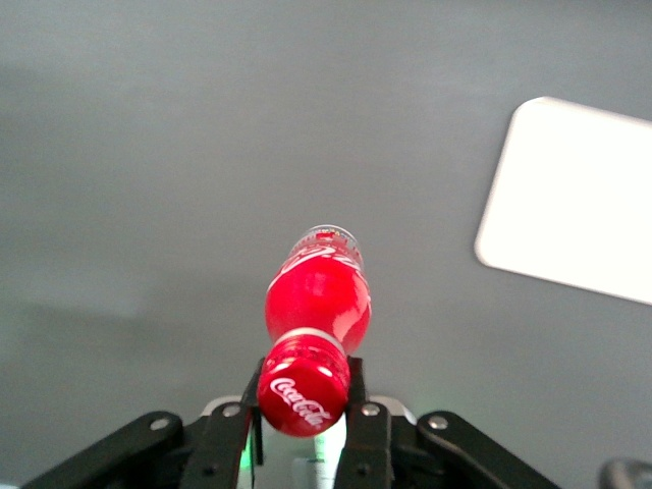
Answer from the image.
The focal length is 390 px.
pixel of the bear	no bear in this image
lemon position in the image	not visible
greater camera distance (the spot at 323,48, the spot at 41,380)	the spot at 41,380
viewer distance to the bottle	158 mm
